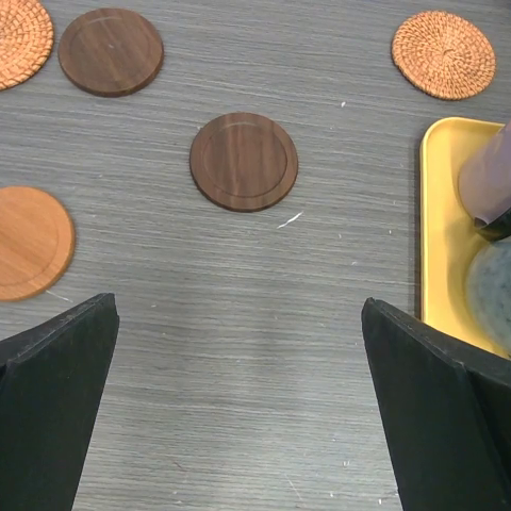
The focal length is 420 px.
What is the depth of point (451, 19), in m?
0.40
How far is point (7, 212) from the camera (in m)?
0.32
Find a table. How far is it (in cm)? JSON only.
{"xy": [330, 64], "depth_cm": 38.3}
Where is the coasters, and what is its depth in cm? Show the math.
Position in the image: (243, 161)
Edges: (188, 161), (297, 161)
Size in pixels = 297 - 188 = 109 px
Physical size ≈ 8.9 cm
Distance = focal length * physical size / size in pixels = 420 * 8.9 / 109 = 34.3 cm
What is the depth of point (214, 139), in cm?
34.6
